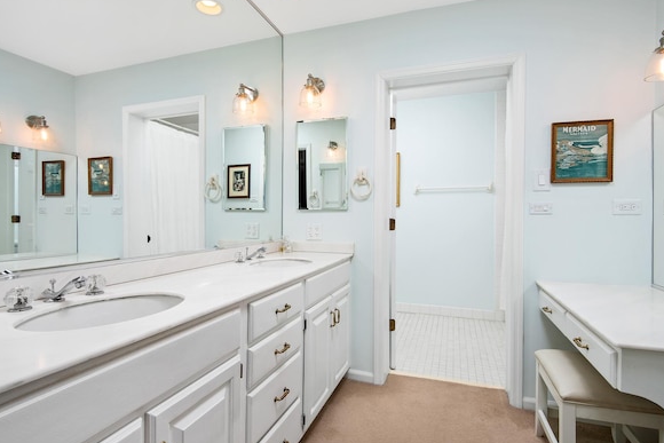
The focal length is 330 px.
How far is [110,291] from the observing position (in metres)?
1.19

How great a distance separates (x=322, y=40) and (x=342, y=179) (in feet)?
3.27

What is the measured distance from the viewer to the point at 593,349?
1.20 metres

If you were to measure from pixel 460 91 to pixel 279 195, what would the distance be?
1.56m

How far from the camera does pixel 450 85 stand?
2.26 m

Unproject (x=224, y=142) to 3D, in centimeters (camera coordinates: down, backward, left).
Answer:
(-48, -204, 65)

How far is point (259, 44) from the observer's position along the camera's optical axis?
2.25 m

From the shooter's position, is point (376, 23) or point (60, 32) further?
point (376, 23)

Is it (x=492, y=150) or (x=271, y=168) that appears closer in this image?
(x=271, y=168)

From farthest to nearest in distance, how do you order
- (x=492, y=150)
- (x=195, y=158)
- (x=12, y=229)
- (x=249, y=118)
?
(x=492, y=150) > (x=249, y=118) > (x=195, y=158) > (x=12, y=229)

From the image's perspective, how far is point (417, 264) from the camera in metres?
3.78

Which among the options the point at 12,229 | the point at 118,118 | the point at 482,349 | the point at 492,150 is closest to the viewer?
the point at 12,229

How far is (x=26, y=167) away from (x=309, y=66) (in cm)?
181

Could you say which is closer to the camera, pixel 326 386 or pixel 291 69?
pixel 326 386

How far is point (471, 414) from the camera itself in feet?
5.97

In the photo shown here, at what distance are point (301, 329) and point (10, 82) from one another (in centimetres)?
133

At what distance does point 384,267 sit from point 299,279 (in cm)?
87

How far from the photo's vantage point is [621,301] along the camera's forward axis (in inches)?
57.5

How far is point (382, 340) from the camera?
2204mm

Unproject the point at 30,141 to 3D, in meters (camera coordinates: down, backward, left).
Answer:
(-0.25, -1.09, 0.96)

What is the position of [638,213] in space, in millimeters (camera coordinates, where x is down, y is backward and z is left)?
(-42, -1737, -1655)

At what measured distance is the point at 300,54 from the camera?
2.43m

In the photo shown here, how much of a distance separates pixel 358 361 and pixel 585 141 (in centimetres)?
192
